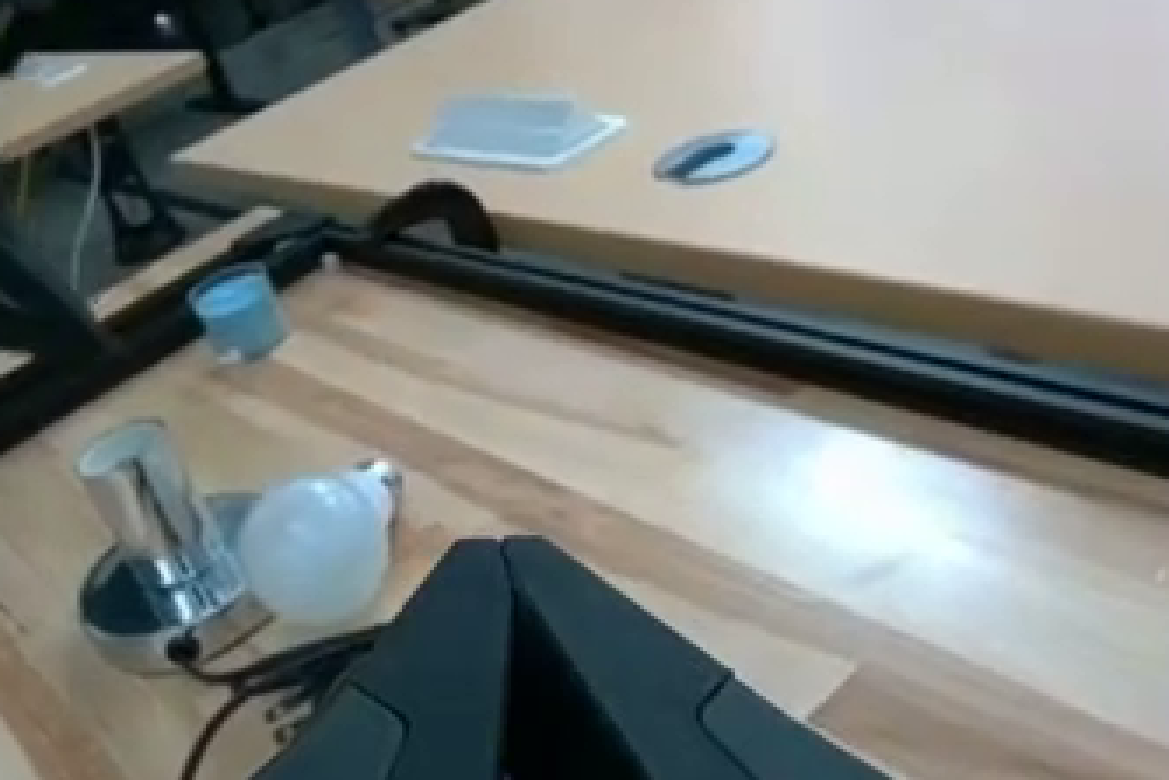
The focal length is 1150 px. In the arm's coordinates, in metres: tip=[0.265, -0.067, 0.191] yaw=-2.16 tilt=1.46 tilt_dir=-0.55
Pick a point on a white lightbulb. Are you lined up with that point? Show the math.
White lightbulb: pixel (313, 550)
Spot straight below the gripper: below the picture
Offset right in the picture: about -0.110 m
Offset up in the picture: about 0.265 m
Picture right, in the arm's axes = (cos(yaw), sin(yaw)) = (cos(-2.16), sin(-2.16)) = (-0.556, -0.831)
Picture up, in the arm's axes = (-sin(yaw), cos(yaw)) = (0.831, -0.556)
Move = offset right * picture right + offset up * picture up = -0.110 * (-0.556, -0.831) + 0.265 * (0.831, -0.556) = (0.281, -0.056) m
Goal = tip + move = (0.265, -0.067) + (0.281, -0.056) = (0.546, -0.123) m
Distance to move = sqrt(0.281^2 + (-0.056)^2) = 0.287 m
Lined up (within 0.02 m)? 0.287 >= 0.02, so no
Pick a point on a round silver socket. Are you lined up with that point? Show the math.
Round silver socket: pixel (152, 522)
Spot straight below the gripper: below the picture
Offset right in the picture: about -0.176 m
Offset up in the picture: about 0.294 m
Picture right, in the arm's axes = (cos(yaw), sin(yaw)) = (cos(-2.16), sin(-2.16)) = (-0.556, -0.831)
Picture up, in the arm's axes = (-sin(yaw), cos(yaw)) = (0.831, -0.556)
Move = offset right * picture right + offset up * picture up = -0.176 * (-0.556, -0.831) + 0.294 * (0.831, -0.556) = (0.342, -0.017) m
Goal = tip + move = (0.265, -0.067) + (0.342, -0.017) = (0.607, -0.084) m
Distance to move = sqrt(0.342^2 + (-0.017)^2) = 0.342 m
Lined up (within 0.02 m)? 0.342 >= 0.02, so no
